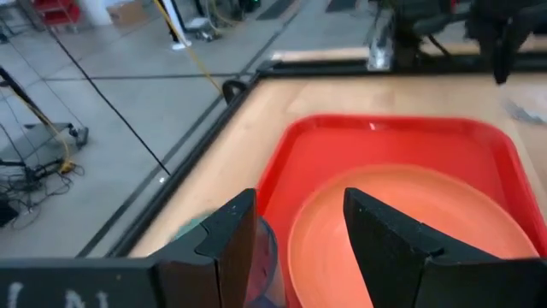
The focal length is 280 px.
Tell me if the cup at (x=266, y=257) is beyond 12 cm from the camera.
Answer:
Yep
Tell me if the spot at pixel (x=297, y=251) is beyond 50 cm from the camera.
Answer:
Nope
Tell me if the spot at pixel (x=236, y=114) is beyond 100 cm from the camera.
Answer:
Nope
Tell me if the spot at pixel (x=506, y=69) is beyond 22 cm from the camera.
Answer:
Yep
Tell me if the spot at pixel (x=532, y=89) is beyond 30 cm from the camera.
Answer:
Yep
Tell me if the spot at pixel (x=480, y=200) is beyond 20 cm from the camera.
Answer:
Yep
